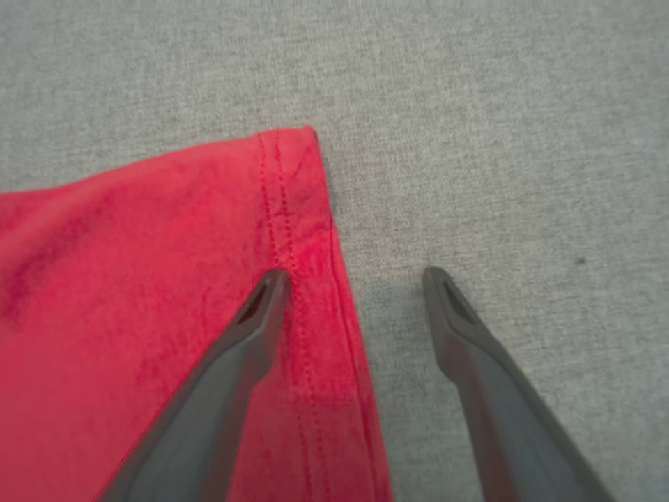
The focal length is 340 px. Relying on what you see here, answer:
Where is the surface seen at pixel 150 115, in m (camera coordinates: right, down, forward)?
(-0.062, -0.046, 0.115)

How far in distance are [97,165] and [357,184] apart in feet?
0.281

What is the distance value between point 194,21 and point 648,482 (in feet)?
0.674

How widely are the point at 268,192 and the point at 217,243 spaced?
0.021 m

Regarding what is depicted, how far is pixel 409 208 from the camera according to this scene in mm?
105

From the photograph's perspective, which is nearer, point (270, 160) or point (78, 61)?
point (270, 160)

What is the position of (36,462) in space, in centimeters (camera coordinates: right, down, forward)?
(-8.4, 5.9, 9.4)

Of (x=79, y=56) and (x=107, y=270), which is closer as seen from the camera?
(x=107, y=270)

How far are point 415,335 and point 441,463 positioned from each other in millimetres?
35

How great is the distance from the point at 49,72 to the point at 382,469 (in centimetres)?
17.4

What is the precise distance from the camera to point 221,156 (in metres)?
0.103

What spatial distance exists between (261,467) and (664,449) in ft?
0.371

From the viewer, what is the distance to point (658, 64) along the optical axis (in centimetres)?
11.0

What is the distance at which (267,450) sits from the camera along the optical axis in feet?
0.307

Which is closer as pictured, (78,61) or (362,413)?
(362,413)

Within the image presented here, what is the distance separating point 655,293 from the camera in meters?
0.097

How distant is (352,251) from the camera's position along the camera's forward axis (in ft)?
0.339

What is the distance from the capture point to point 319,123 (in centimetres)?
11.1

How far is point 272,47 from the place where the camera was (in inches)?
4.65

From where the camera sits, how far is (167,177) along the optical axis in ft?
0.337

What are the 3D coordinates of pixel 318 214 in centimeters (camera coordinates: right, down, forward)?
(-0.5, -1.1, 10.2)
